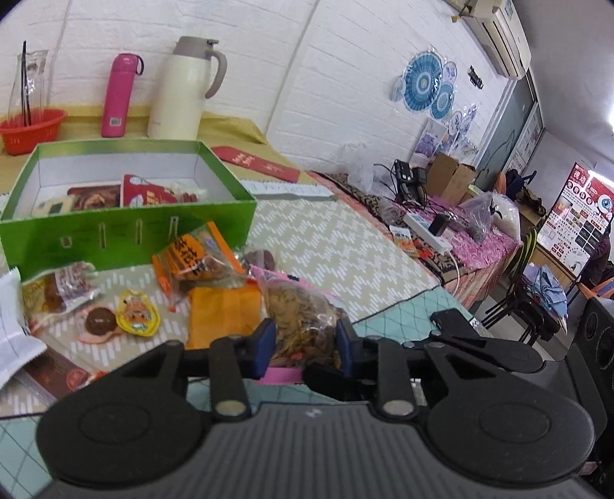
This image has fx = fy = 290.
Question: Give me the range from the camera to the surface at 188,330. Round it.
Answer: around 0.20m

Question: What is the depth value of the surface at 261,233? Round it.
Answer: around 0.39m

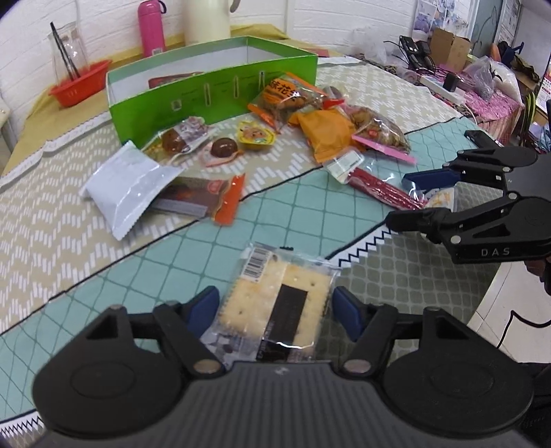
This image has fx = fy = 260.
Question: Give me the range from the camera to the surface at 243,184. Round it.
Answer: around 0.22m

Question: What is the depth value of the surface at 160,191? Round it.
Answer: around 0.20m

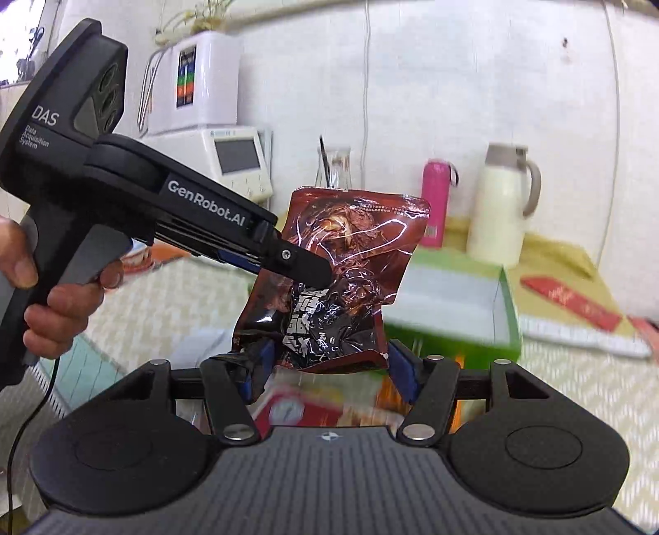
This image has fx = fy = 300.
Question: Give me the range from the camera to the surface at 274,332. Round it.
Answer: around 0.16m

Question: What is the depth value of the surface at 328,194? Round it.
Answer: around 0.18m

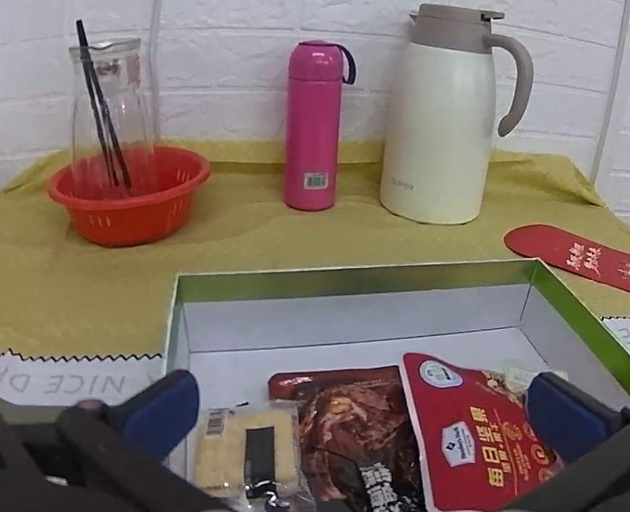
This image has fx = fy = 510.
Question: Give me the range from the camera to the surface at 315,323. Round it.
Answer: around 0.37m

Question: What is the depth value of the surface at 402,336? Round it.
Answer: around 0.39m

